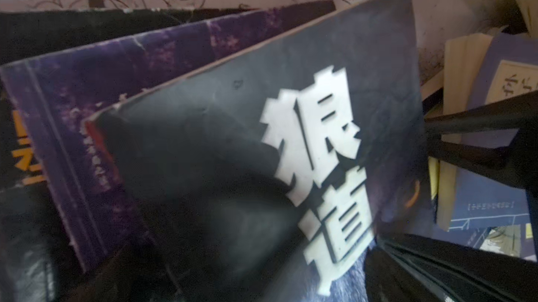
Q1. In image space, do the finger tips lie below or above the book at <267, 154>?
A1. Below

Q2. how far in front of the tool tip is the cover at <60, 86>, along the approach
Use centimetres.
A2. About 1.8 centimetres

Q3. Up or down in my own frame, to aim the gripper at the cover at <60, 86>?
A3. Up

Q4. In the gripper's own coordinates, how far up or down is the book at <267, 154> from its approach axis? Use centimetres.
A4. Up 3.4 centimetres

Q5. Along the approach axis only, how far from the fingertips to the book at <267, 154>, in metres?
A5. About 0.017 metres

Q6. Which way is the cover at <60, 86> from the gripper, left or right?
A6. Left

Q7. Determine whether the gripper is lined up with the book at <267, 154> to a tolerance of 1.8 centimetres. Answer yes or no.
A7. No

